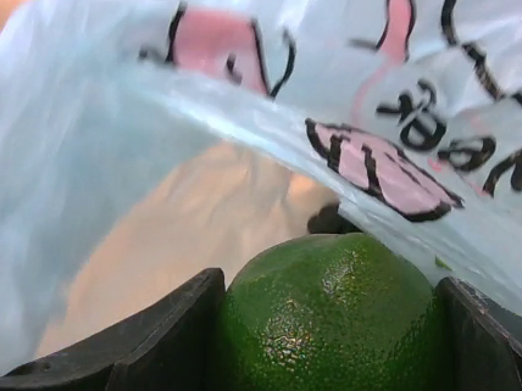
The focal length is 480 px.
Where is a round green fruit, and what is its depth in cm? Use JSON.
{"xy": [327, 344], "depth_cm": 10.4}
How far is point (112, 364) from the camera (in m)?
0.076
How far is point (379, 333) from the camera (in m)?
0.107
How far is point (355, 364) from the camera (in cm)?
10.2
